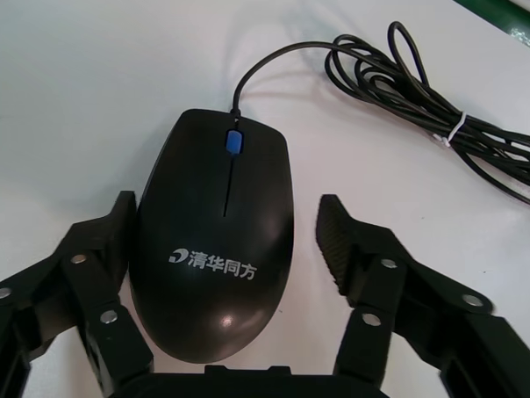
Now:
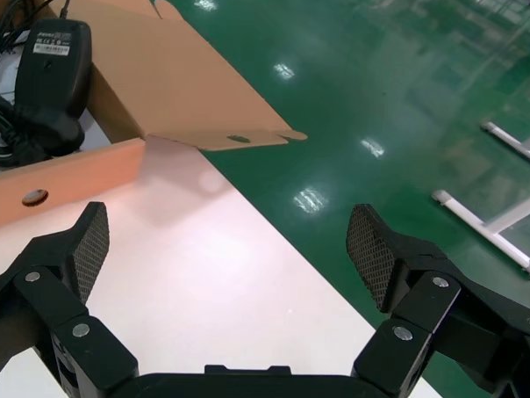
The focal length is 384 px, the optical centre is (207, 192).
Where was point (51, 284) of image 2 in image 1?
on the gripper
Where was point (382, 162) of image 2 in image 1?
out of view
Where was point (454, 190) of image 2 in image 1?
out of view
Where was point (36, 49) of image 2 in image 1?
out of view
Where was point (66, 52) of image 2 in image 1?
out of view
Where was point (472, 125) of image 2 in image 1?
out of view
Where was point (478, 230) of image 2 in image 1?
[516, 2]
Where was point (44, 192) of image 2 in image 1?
out of view
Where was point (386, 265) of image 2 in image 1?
on the gripper
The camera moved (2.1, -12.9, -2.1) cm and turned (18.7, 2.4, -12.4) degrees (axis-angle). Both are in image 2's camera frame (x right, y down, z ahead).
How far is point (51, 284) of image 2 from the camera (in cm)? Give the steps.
Match in image 1: it moves with the camera, so can't triangulate
Depth ≈ 9.5 cm
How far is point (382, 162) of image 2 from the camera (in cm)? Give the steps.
Match in image 1: out of view, so can't triangulate
Depth ≈ 182.6 cm
